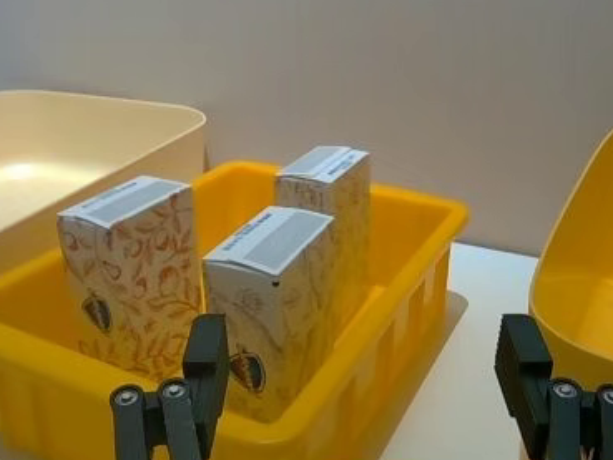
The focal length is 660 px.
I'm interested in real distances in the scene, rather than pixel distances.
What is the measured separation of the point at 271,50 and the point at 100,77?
0.606ft

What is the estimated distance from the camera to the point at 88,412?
26.6 cm

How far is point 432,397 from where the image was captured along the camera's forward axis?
35.0 centimetres

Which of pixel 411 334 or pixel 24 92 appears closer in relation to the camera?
pixel 411 334

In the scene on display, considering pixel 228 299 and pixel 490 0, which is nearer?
pixel 228 299

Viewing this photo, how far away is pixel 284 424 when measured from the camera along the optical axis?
22.6 centimetres

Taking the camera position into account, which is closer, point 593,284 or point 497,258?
point 593,284

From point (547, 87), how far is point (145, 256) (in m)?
0.300

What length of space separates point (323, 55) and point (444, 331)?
23.6cm

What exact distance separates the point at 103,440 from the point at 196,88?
36.5 cm

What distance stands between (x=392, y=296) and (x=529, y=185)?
22.7 cm

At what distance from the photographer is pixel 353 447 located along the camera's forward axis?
0.309 meters

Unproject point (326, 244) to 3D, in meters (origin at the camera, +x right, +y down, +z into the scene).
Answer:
(0.009, 0.007, 0.298)

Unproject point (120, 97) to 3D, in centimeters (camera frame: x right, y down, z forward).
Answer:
(-17.3, -12.4, 60.8)

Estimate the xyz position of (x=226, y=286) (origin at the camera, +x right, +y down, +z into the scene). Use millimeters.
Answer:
(-32, 23, 265)

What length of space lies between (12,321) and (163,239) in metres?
0.081

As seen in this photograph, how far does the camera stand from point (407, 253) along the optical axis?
421 mm

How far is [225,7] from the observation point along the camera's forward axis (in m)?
0.525

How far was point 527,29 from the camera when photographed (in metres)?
0.437

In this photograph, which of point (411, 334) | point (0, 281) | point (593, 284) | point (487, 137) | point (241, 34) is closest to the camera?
point (0, 281)

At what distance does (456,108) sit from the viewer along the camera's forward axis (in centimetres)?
48.0

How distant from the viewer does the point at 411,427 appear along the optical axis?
0.331 metres

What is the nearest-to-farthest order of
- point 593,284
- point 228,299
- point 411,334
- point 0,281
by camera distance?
point 228,299, point 0,281, point 411,334, point 593,284
